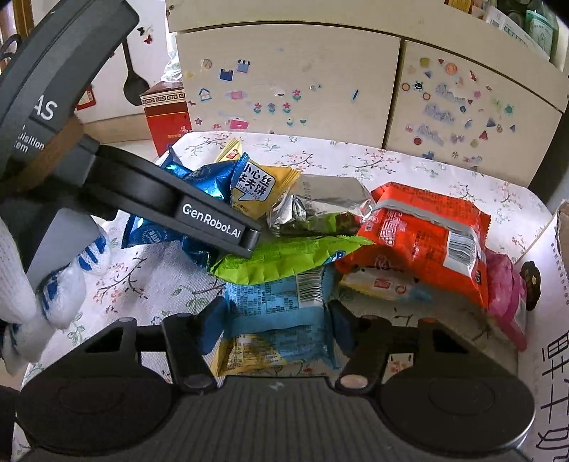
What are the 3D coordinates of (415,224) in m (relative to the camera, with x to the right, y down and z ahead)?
(0.082, -0.011, 0.142)

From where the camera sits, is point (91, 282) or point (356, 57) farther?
point (356, 57)

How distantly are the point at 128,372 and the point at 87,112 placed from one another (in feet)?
4.190

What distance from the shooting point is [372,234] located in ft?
0.477

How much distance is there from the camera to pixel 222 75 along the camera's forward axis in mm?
271

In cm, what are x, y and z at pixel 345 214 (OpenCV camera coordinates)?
(4.6, -1.9, 17.2)

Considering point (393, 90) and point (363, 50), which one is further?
point (393, 90)

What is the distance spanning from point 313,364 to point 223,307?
62 millimetres

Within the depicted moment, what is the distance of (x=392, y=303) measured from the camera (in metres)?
0.161

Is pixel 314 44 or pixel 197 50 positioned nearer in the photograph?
pixel 314 44

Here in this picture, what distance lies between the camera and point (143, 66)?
686 mm

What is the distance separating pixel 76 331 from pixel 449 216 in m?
0.273

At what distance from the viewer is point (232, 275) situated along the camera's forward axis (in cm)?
12.3

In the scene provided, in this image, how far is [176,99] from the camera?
47.5 cm

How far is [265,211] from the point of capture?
17.9 centimetres

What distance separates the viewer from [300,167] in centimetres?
27.2

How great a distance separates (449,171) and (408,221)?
0.207 metres

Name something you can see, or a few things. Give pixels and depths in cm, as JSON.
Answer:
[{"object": "light-blue pack", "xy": [277, 313], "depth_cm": 11.5}]
